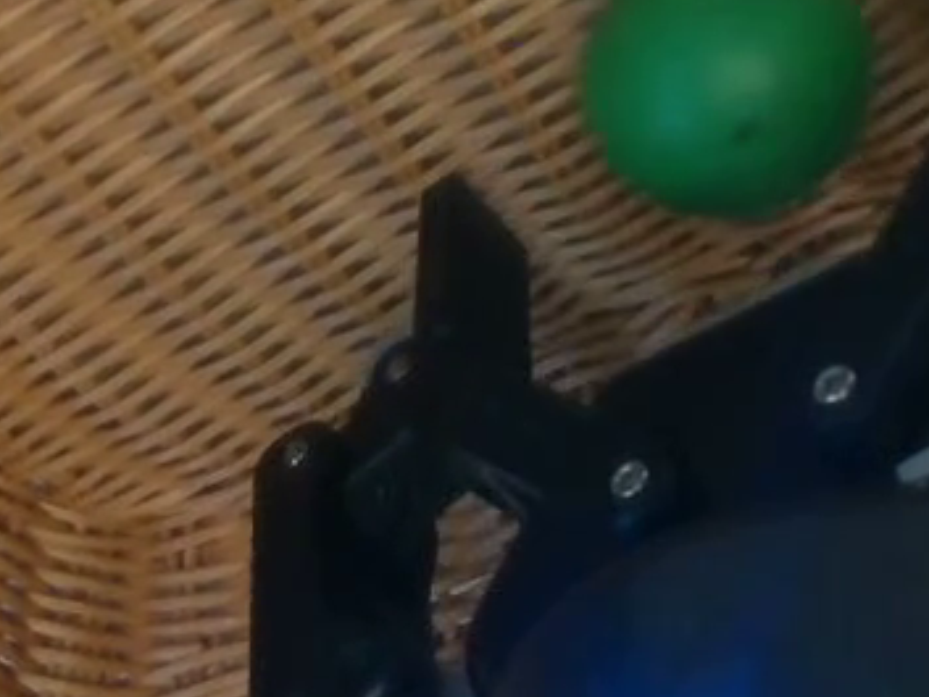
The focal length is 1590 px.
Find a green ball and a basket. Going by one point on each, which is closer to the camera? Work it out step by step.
Green ball: pixel (727, 69), depth ≈ 23.5 cm
Basket: pixel (77, 127), depth ≈ 27.3 cm
Depths: 23.5 < 27.3
Closer: green ball
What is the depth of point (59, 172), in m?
0.277
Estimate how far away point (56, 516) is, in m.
0.332
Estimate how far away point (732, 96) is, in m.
0.236
